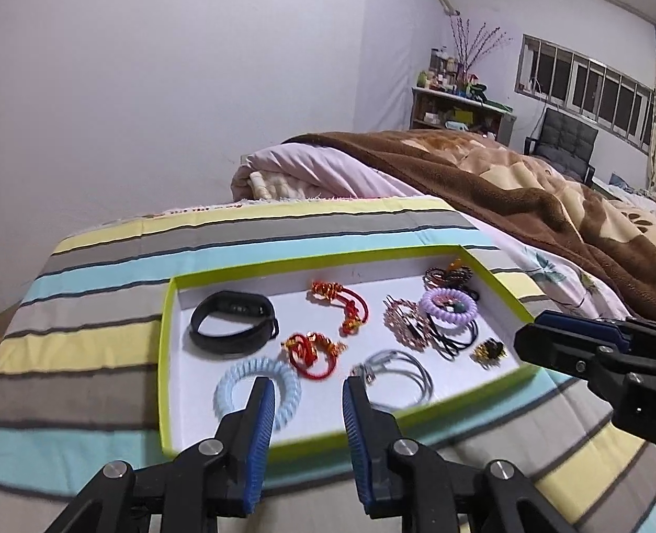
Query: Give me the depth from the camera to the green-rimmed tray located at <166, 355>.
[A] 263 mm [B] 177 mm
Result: [B]
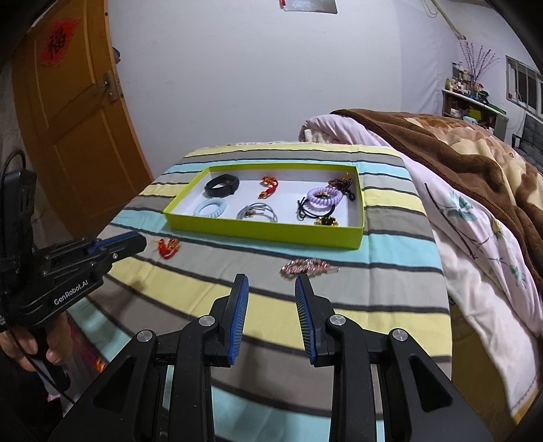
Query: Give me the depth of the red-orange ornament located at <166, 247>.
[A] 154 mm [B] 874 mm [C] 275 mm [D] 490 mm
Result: [C]
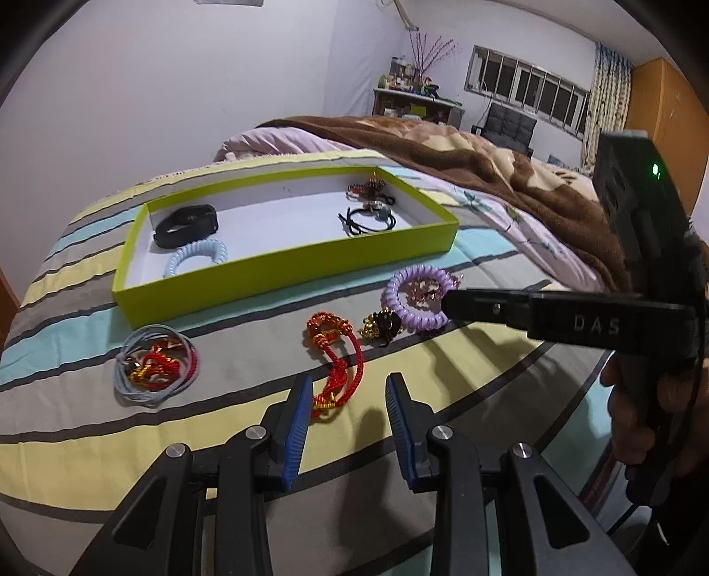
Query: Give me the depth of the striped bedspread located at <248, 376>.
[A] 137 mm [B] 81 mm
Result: [A]
